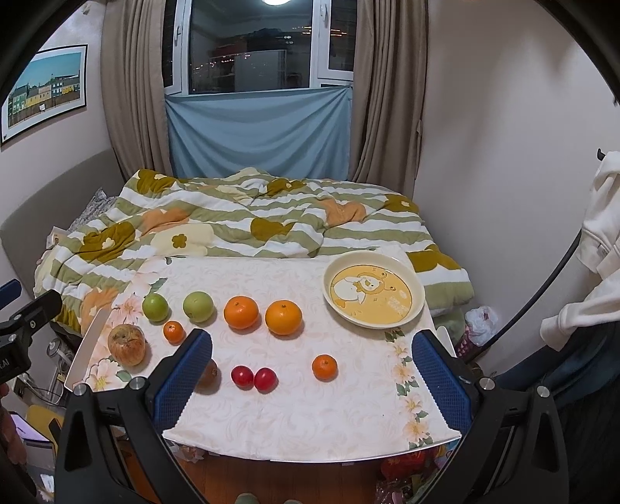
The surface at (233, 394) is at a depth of 29.3 cm.
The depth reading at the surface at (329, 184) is 132.7 cm.
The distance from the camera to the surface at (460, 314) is 68.8 cm.
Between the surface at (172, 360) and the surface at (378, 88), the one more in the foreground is the surface at (172, 360).
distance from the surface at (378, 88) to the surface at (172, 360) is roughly 151.3 cm
